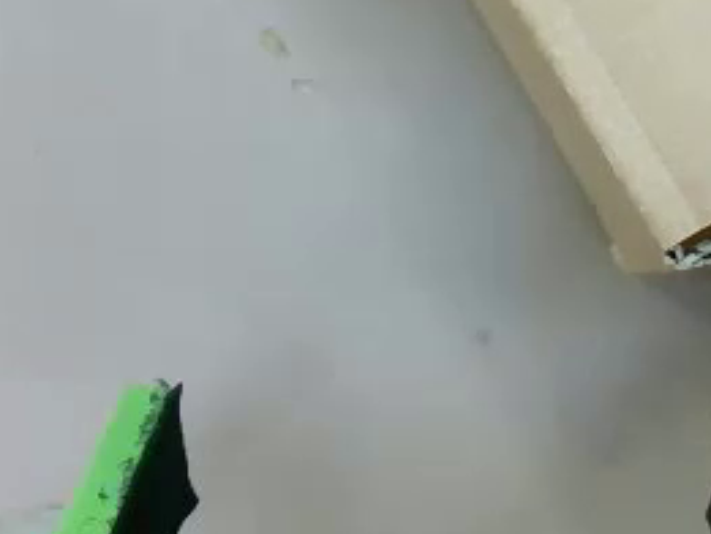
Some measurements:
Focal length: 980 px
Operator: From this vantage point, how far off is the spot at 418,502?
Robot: 246 mm
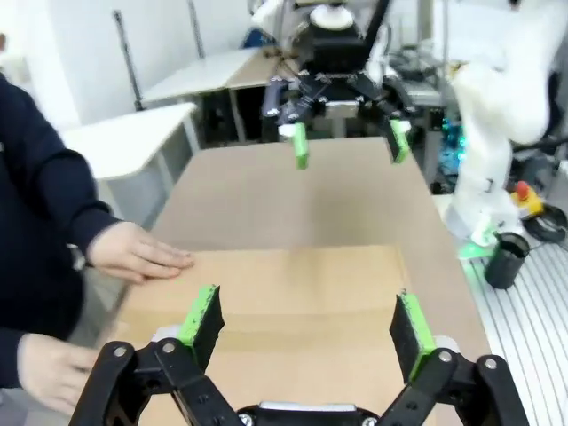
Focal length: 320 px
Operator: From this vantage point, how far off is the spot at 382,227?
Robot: 546 mm
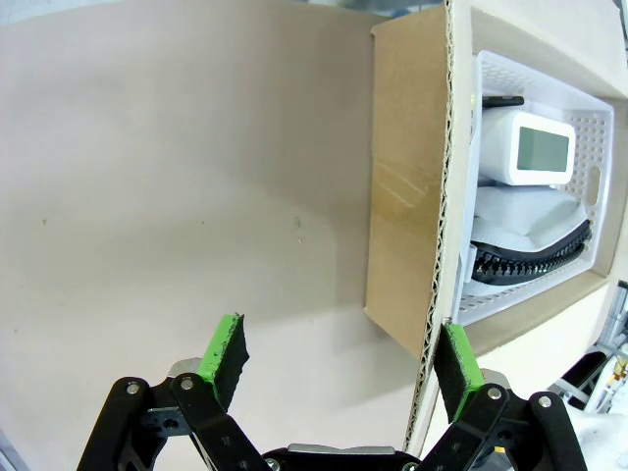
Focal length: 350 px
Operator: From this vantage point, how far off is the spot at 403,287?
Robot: 251 mm
